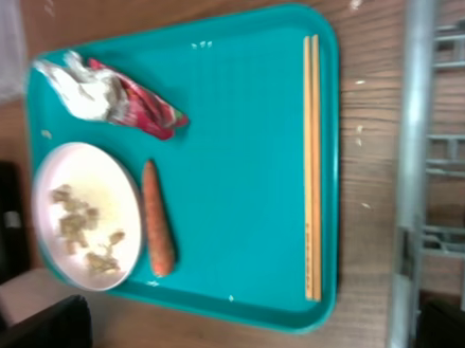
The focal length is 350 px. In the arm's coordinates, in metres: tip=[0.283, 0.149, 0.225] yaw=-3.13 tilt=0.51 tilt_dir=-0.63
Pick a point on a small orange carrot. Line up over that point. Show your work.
Small orange carrot: at (161, 246)
Where the gripper would land: (361, 197)
Offset right in the image ≈ -0.205 m
Offset up in the image ≈ -0.066 m
Image right, in the arm's axes = (cos(yaw), sin(yaw)) = (cos(-3.13), sin(-3.13)) = (-1.000, -0.012)
Image up, in the arm's axes = (-sin(yaw), cos(yaw)) = (0.012, -1.000)
Move = offset right × image right + offset up × image up = -0.205 × (-1.000, -0.012) + (-0.066) × (0.012, -1.000) = (0.204, 0.068) m
Target = tip + move = (0.283, 0.149) + (0.204, 0.068) = (0.487, 0.217) m
Length of the move = √(0.204² + 0.068²) = 0.215 m
Already lined up (within 0.02 m)? 0.215 ≥ 0.02, so no
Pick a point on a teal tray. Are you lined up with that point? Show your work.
Teal tray: at (219, 63)
Where the gripper would land: (361, 197)
Offset right in the image ≈ -0.143 m
Offset up in the image ≈ 0.126 m
Image right, in the arm's axes = (cos(yaw), sin(yaw)) = (cos(-3.13), sin(-3.13)) = (-1.000, -0.012)
Image up, in the arm's axes = (-sin(yaw), cos(yaw)) = (0.012, -1.000)
Move = offset right × image right + offset up × image up = -0.143 × (-1.000, -0.012) + 0.126 × (0.012, -1.000) = (0.145, -0.124) m
Target = tip + move = (0.283, 0.149) + (0.145, -0.124) = (0.428, 0.025) m
Length of the move = √(0.145² + (-0.124)²) = 0.191 m
Lined up (within 0.02 m)? 0.191 ≥ 0.02, so no
